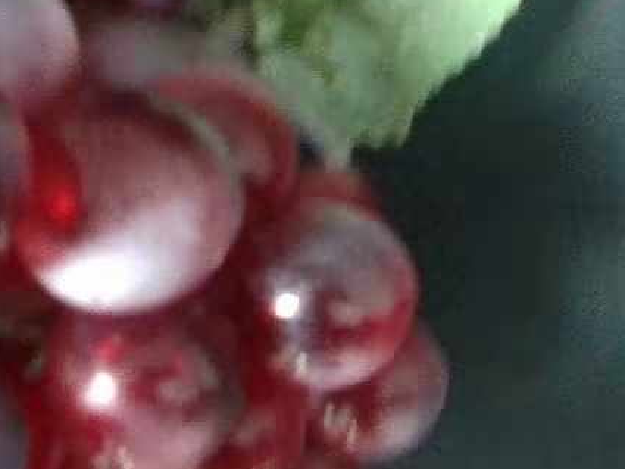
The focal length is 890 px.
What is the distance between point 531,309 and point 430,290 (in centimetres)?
1.9

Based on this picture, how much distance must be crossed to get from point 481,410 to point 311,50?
0.082m

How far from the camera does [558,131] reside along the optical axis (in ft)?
0.506

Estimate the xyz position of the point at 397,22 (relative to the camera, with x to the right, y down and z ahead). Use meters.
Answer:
(0.013, -0.033, 0.140)

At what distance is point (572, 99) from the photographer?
0.152 metres

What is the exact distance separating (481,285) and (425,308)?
0.036 feet

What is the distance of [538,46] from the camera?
0.149m

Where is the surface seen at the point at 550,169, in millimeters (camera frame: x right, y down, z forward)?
(41, -11, 157)

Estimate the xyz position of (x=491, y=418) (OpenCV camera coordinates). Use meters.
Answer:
(0.035, 0.036, 0.179)

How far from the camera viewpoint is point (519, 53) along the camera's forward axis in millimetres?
150

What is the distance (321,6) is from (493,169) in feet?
0.143

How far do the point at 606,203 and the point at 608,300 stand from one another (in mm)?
19

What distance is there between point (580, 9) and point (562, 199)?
33 mm

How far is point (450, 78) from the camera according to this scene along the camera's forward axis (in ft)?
0.500

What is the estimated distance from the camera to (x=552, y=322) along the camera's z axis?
0.169 meters

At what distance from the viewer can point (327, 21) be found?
0.138 meters

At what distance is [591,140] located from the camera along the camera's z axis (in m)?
0.154

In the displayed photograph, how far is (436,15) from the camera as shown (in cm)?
14.0
